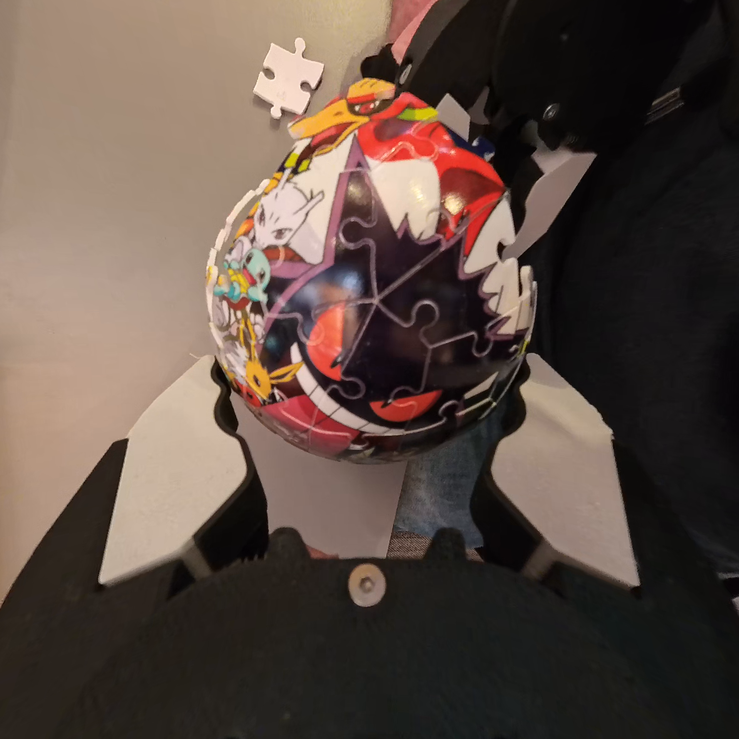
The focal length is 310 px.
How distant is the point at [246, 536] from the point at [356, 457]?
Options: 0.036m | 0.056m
0.036m
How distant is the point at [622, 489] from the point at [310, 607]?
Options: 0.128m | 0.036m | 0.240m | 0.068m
0.068m
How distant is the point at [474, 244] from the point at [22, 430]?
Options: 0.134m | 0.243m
0.243m
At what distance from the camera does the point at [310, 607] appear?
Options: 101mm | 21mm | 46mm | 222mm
46mm
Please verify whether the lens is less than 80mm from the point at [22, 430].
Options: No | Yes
No
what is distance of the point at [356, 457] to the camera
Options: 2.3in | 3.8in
3.8in
